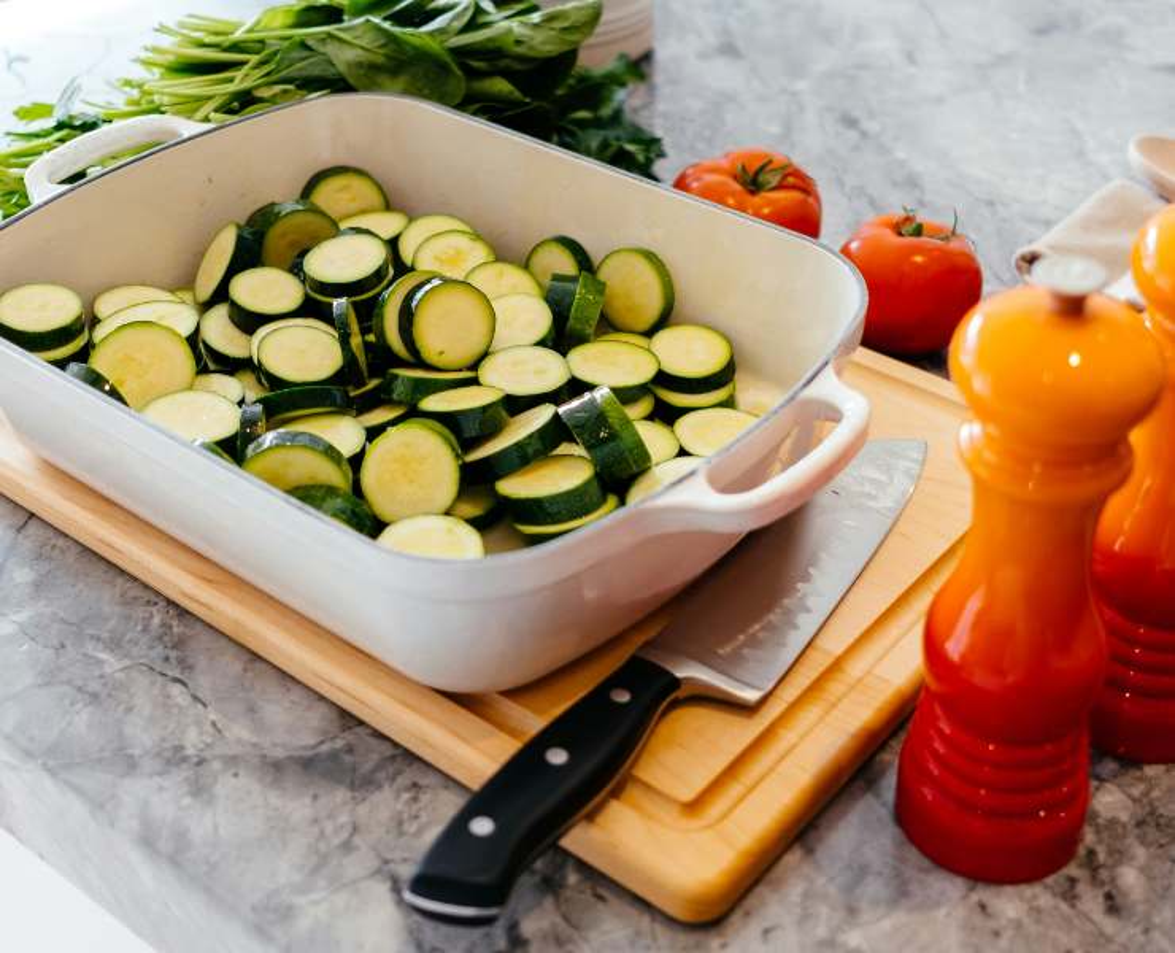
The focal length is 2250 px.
What depth does the camera see the orange pepper grinder near (1024, 577) at?
Options: 390 mm | 719 mm | 1325 mm | 211 mm

719 mm

What's the as-the-crow-flies distance from the zucchini slice near (296, 461) to the stainless steel blade near (785, 580)?
Options: 98 mm | 193 mm

193 mm

what length is the red tomato near (758, 188)
Options: 44 mm | 75 mm | 130 mm

75 mm

Planning a pinch grasp on the chef's knife near (666, 669): how wide is it?
Options: 20 mm | 77 mm | 11 mm | 40 mm

40 mm

Tell me if the stainless steel blade near (785, 580) would slide into a 70 mm opening without touching the sides.
Options: Yes | No

Yes

which is nearer, the red tomato near (758, 188) or the stainless steel blade near (785, 580)
Options: the stainless steel blade | the red tomato

the stainless steel blade

